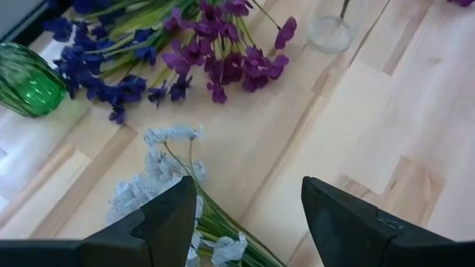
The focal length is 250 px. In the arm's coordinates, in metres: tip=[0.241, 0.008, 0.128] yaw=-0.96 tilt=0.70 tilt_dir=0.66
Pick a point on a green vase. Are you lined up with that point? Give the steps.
Green vase: at (17, 80)
Spot straight below the gripper: (243, 214)
Gap right in the picture ≈ -0.228 m
Gap up in the picture ≈ 0.126 m
Picture right, in the arm's axes = (cos(yaw), sin(yaw)) = (cos(-0.96), sin(-0.96)) = (0.574, -0.819)
Picture up, in the arm's axes = (-sin(yaw), cos(yaw)) = (0.819, 0.574)
Move = gap right * picture right + gap up * picture up = -0.228 * (0.574, -0.819) + 0.126 * (0.819, 0.574) = (-0.028, 0.259) m
New position = tip + move = (0.241, 0.008) + (-0.028, 0.259) = (0.213, 0.267) m
Distance to move = sqrt((-0.028)^2 + 0.259^2) = 0.261 m
Lined up (within 0.02 m)? 0.261 >= 0.02, so no
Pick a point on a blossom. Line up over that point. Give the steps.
Blossom: at (286, 31)
Spot straight below the gripper: (243, 214)
Gap right in the picture ≈ 0.052 m
Gap up in the picture ≈ 0.196 m
Picture right, in the arm's axes = (cos(yaw), sin(yaw)) = (cos(-0.96), sin(-0.96)) = (0.574, -0.819)
Picture up, in the arm's axes = (-sin(yaw), cos(yaw)) = (0.819, 0.574)
Move = gap right * picture right + gap up * picture up = 0.052 * (0.574, -0.819) + 0.196 * (0.819, 0.574) = (0.190, 0.070) m
New position = tip + move = (0.241, 0.008) + (0.190, 0.070) = (0.431, 0.078) m
Distance to move = sqrt(0.190^2 + 0.070^2) = 0.202 m
Lined up before the move (within 0.02 m)? 0.202 >= 0.02, so no
